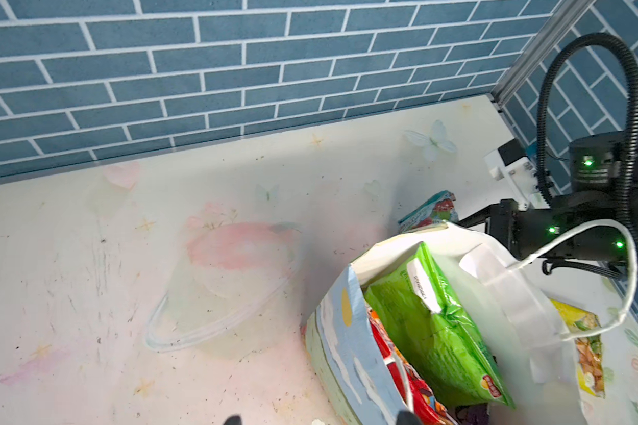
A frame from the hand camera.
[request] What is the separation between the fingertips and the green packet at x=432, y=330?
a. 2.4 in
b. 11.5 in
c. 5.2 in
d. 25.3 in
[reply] b.
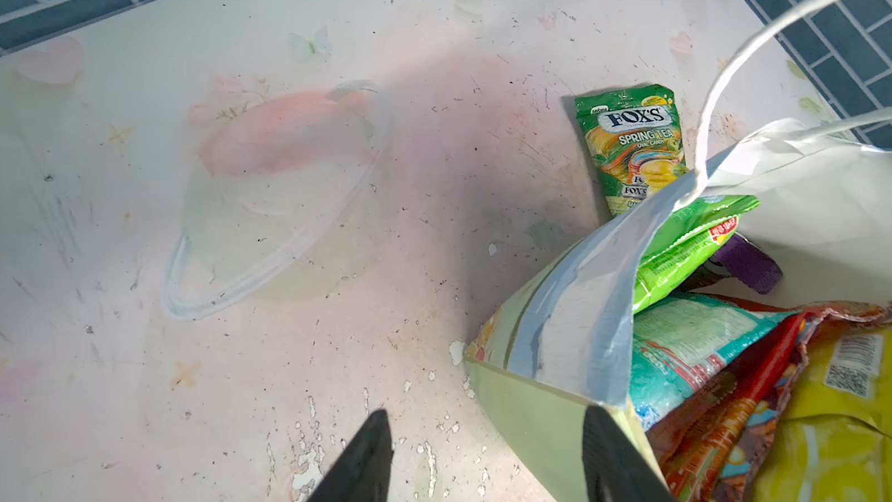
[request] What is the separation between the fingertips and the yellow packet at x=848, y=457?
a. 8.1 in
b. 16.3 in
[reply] a.
